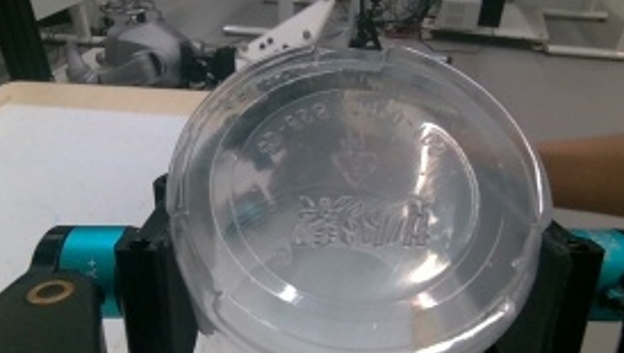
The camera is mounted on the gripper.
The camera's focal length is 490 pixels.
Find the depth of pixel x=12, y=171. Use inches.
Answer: around 20.0 inches
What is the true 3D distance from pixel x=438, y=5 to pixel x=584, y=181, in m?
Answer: around 2.966 metres
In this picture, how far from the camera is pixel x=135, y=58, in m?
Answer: around 2.009 metres
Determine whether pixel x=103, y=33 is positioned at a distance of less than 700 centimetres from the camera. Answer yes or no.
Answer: yes
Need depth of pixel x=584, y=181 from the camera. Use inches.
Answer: around 15.6 inches
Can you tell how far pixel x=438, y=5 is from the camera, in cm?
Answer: around 311.1 centimetres
